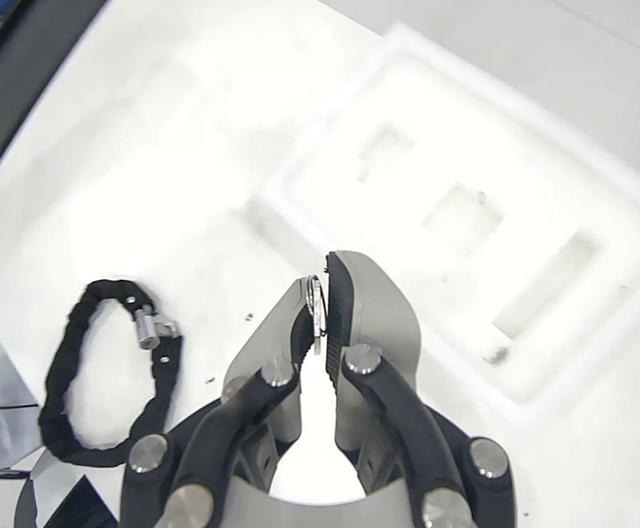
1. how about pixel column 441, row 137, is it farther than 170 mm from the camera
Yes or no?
yes
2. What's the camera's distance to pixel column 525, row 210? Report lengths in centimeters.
roughly 26.7 cm
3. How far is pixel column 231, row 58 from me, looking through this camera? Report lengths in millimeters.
roughly 398 mm
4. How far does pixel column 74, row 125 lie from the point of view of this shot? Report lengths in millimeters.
roughly 462 mm
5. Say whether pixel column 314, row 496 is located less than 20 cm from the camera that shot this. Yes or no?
no
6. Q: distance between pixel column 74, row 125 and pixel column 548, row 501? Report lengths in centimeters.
roughly 68.7 cm
